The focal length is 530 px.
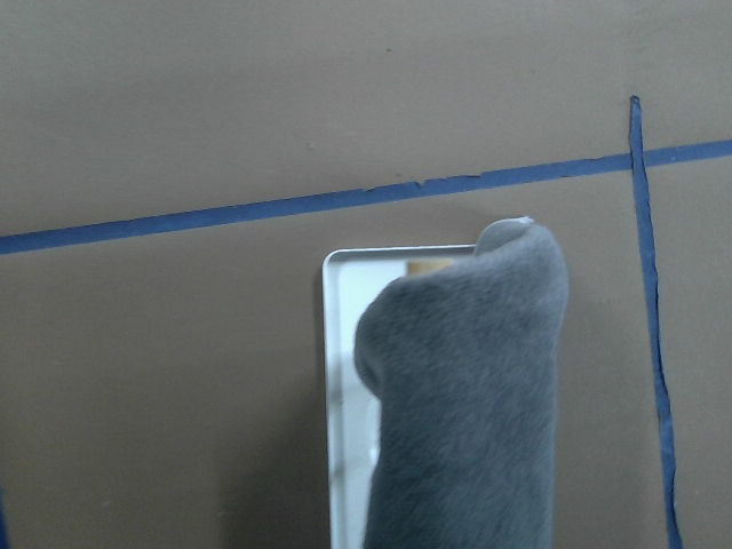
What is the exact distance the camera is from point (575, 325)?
31.1cm

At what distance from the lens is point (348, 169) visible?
0.296 m

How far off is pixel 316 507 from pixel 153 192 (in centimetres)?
19.9

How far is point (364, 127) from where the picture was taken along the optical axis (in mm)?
295

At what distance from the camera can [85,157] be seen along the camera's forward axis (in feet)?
0.938

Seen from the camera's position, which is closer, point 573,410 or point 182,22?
point 182,22

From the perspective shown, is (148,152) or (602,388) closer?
(148,152)

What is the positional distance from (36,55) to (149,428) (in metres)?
0.210

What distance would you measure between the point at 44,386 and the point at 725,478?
1.326 ft

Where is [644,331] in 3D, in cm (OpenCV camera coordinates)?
(16.4, 3.2, 31.4)

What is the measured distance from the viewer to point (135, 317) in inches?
11.54

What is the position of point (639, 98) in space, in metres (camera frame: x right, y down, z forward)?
(0.157, -0.103, 0.305)

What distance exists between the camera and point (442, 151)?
11.76 inches

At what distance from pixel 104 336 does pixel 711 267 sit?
13.83 inches

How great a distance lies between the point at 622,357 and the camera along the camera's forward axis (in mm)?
314

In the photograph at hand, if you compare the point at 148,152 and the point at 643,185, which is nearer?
the point at 148,152

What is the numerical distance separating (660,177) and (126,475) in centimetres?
34.9

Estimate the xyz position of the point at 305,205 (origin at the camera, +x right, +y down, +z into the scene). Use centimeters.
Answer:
(-3.4, -4.0, 29.5)

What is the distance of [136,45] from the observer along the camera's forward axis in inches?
11.18

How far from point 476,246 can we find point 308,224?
0.094 metres

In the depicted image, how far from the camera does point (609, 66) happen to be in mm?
302
